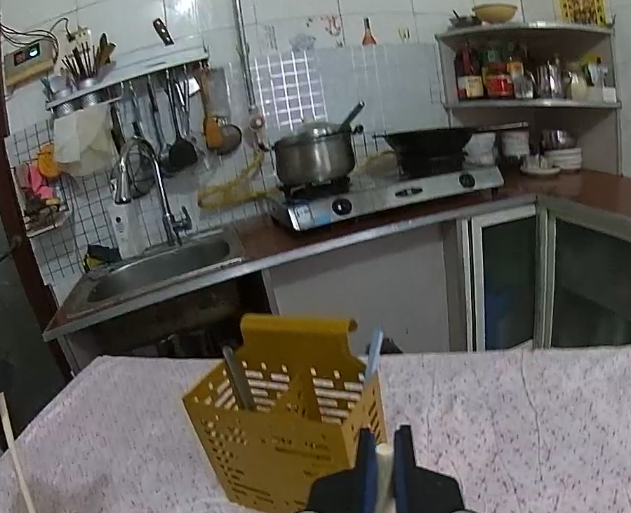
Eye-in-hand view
distance from the spot at (344, 24) to the spot at (552, 269)? (Unit: m) Number only.
1.23
I'd like the distance from the camera to the spot at (610, 220). (Unit: m) Number only.
1.01
distance camera the spot at (344, 24)
(Unit: m) Number only.
1.57
Which is further off, the spot at (111, 300) or the spot at (543, 211)?
spot at (543, 211)
How far does the spot at (543, 211) sit from the spot at (610, 220)? (Unit: m) Number only.
0.28
closer one? the spot at (552, 269) / the spot at (330, 64)
spot at (552, 269)
How far from the camera would you say the spot at (309, 147) is? (Unit: m) Number only.
1.26
